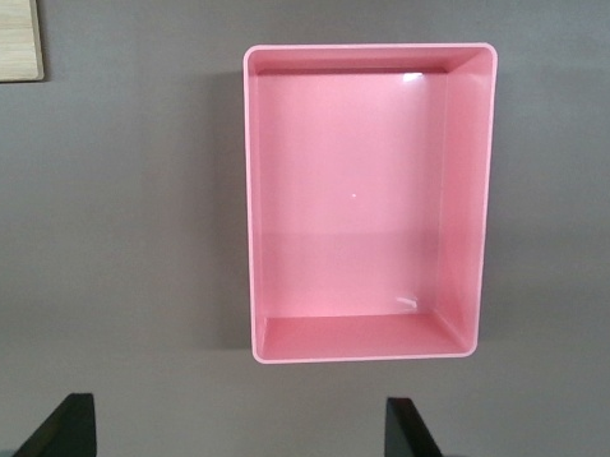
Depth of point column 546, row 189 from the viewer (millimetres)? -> 611
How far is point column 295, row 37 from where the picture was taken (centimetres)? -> 55.1
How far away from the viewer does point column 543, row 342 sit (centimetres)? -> 65.2
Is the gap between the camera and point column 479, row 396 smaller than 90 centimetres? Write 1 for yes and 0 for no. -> 1
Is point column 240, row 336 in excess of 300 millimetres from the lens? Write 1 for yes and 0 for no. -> 1
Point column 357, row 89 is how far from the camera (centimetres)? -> 57.0
